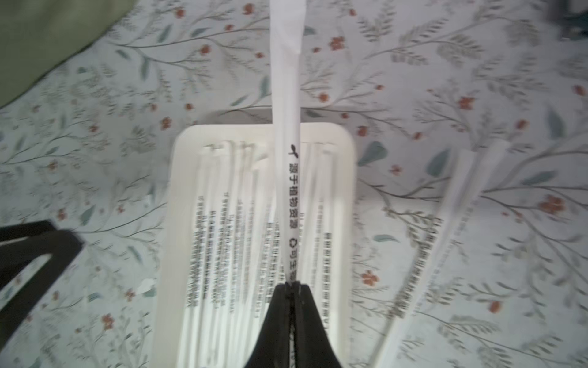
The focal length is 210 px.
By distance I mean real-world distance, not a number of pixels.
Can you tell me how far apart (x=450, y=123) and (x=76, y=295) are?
50.0 cm

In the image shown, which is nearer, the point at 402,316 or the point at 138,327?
the point at 402,316

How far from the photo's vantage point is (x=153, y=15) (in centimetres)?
30.4

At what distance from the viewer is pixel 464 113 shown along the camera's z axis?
19.7 cm

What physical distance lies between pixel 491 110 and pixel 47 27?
0.526 meters

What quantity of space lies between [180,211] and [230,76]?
0.166 m

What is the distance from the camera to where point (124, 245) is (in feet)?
0.911

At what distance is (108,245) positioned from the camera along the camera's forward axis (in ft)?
0.930

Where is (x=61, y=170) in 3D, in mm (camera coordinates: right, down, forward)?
(-357, -15, 319)

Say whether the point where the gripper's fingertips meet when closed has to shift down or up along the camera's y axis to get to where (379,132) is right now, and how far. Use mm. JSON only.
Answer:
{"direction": "up", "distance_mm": 98}

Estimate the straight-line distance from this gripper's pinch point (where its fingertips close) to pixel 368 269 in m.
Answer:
0.134

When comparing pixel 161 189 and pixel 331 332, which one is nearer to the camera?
pixel 331 332

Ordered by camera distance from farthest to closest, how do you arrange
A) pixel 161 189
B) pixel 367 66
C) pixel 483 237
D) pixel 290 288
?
pixel 161 189
pixel 367 66
pixel 483 237
pixel 290 288

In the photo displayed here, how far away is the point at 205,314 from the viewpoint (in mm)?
231

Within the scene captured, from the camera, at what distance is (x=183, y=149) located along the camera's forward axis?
231 mm

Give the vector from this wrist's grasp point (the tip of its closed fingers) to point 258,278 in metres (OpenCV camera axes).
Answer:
(-0.035, 0.048, 0.129)

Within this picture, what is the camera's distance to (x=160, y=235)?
0.268m

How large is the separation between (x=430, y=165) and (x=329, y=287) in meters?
0.149

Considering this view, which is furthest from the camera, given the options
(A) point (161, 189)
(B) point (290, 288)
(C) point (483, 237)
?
(A) point (161, 189)

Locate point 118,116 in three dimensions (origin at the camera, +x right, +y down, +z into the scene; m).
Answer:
(-0.254, -0.088, 0.303)

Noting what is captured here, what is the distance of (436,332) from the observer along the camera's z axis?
7.22 inches

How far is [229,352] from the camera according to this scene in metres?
0.221

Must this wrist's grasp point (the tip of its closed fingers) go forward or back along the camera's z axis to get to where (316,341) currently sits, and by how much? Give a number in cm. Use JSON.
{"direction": "back", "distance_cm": 3.2}

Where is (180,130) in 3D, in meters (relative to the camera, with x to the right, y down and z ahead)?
(-0.147, -0.063, 0.276)

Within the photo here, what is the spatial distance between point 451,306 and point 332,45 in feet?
0.889

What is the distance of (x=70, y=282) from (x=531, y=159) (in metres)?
0.555
